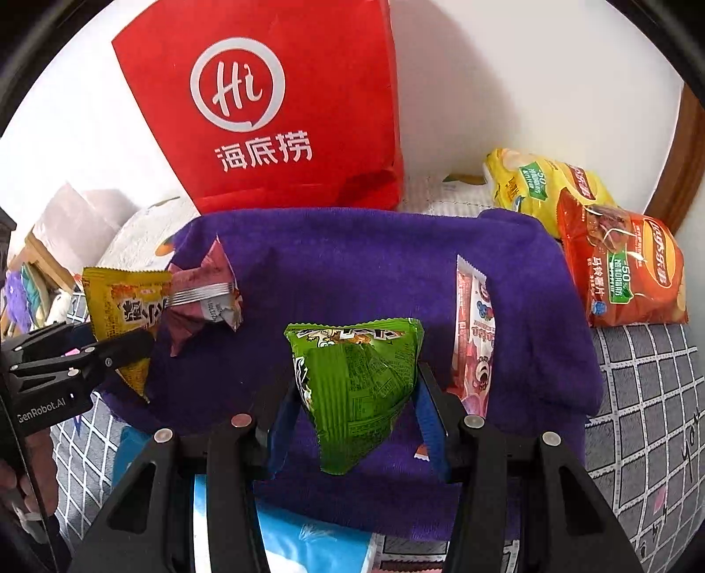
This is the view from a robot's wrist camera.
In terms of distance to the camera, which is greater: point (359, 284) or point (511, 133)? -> point (511, 133)
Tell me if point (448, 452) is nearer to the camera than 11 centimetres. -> yes
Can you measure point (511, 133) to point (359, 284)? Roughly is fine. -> 27 centimetres
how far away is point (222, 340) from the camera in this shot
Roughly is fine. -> 19 centimetres
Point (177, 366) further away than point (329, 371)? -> yes
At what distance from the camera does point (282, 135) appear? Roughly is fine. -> 18 centimetres
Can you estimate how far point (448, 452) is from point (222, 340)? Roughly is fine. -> 18 centimetres
